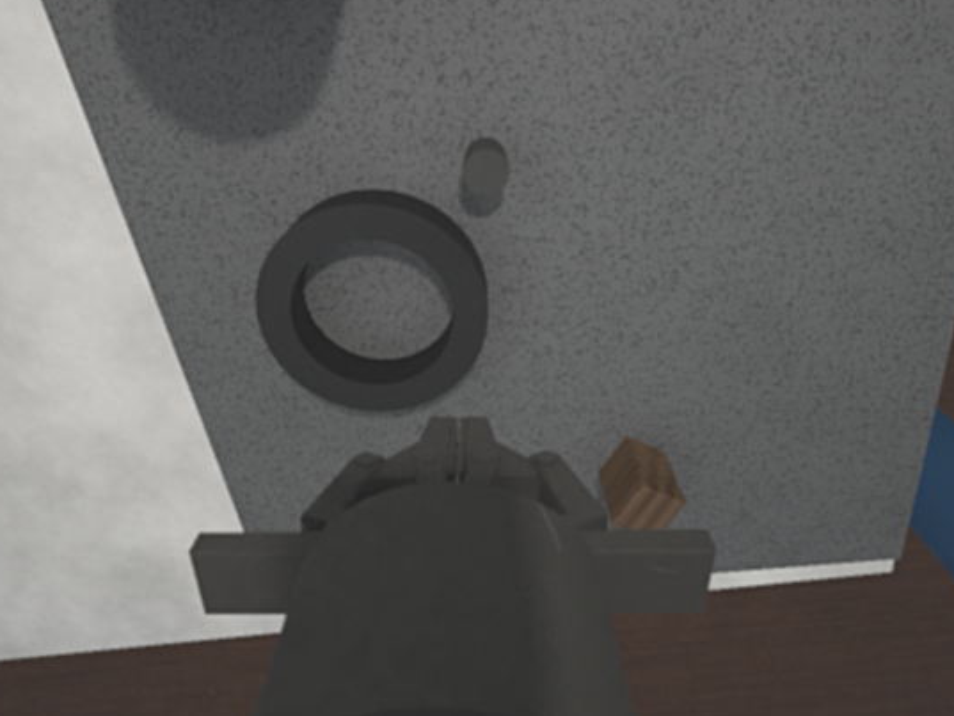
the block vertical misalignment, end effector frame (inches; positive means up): -4
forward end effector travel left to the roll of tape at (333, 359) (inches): 5
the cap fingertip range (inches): 5
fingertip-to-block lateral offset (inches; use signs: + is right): 3
